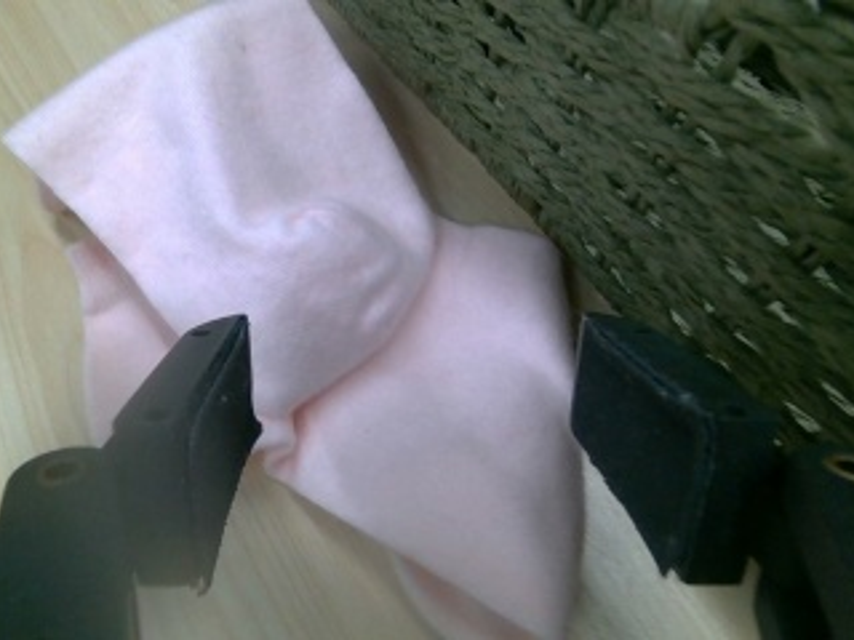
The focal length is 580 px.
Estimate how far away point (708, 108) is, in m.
0.086
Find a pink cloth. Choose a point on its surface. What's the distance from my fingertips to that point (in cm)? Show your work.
Where the fingertips would meet: pixel (407, 353), depth: about 11.2 cm
Pink cloth: pixel (212, 148), depth: about 13.1 cm
Forward = object depth - fingertip depth = 13.1 - 11.2 = 1.9 cm
Right of the fingertips: about -4.3 cm
Down from the fingertips: about -4.5 cm
Distance = sqrt(forward^2 + right^2 + down^2) = sqrt(1.9^2 + (-4.3)^2 + (-4.5)^2) = 6.5 cm
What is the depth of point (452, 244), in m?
0.153
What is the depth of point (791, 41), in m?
0.070
